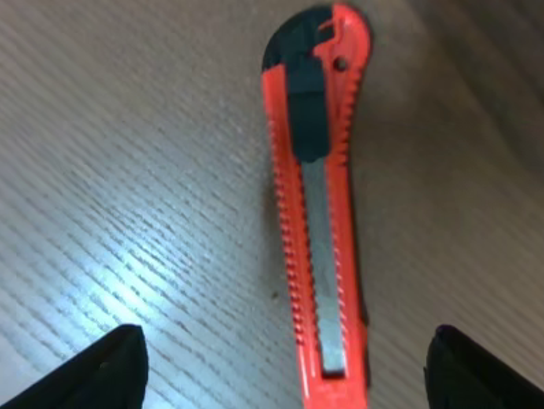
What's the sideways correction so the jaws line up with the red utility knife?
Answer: right: 12 millimetres
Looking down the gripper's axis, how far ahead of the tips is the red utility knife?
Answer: 83 millimetres
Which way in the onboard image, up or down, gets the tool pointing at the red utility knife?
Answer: up
